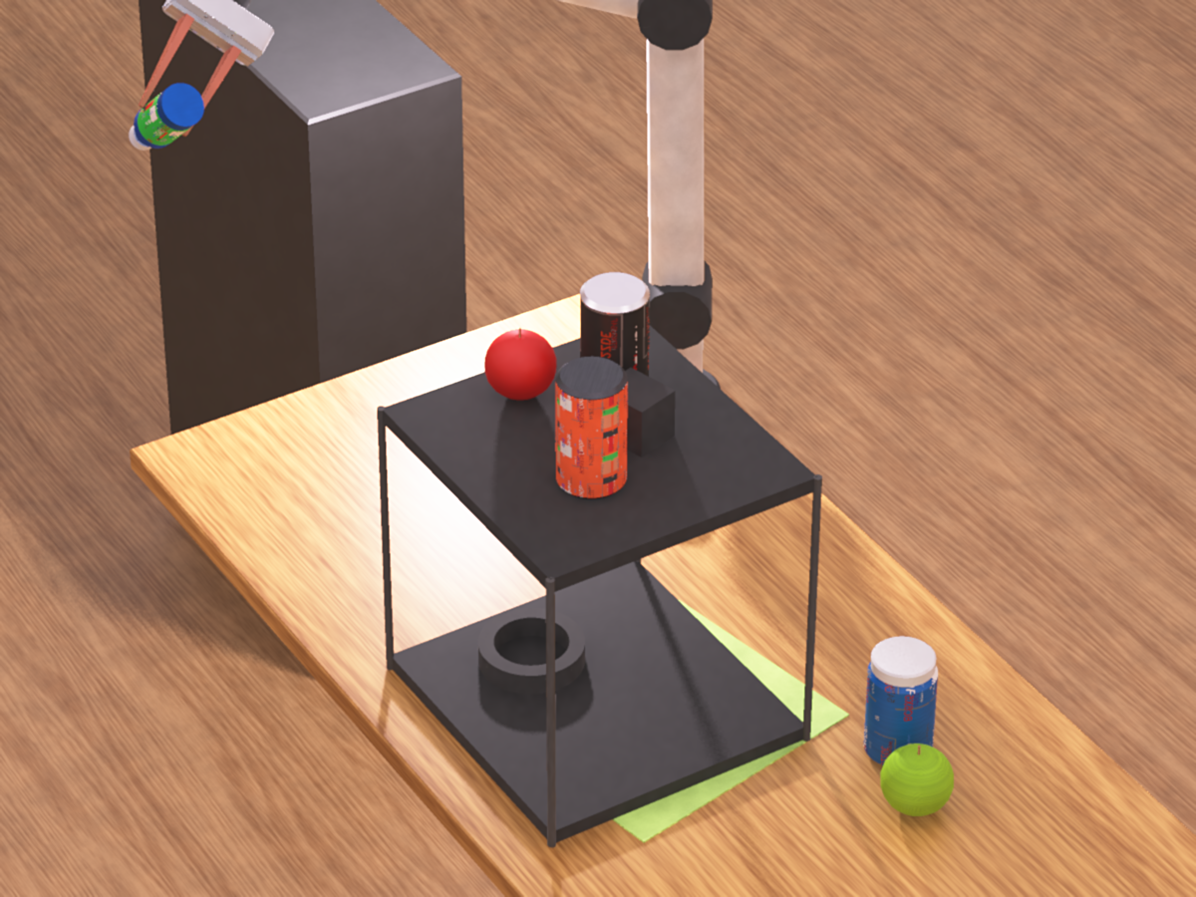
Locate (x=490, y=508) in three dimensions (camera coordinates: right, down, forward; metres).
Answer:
(-0.099, 0.056, 3.748)

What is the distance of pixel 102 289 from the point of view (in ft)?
20.337

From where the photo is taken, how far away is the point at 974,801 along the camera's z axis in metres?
3.909

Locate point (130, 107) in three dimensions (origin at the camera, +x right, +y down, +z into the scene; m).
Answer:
(-0.768, -0.560, 6.625)

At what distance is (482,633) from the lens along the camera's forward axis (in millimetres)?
4048

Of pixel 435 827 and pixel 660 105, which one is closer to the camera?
pixel 660 105

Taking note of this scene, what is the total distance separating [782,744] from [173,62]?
1.657m

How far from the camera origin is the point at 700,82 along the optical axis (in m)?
4.155

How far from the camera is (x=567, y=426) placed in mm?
3714

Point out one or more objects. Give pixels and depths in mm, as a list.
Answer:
- can (616,320): 3803 mm
- bottle (166,117): 4157 mm

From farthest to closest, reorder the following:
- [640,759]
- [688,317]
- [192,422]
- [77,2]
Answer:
[77,2]
[192,422]
[688,317]
[640,759]

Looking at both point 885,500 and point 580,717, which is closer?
point 580,717

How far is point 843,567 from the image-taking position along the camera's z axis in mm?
4203

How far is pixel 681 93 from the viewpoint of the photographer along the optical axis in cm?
414.6

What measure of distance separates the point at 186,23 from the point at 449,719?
0.813 meters

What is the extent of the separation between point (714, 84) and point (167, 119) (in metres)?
2.621

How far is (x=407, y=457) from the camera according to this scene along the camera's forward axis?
4.355m

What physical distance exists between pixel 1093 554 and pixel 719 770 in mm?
1842
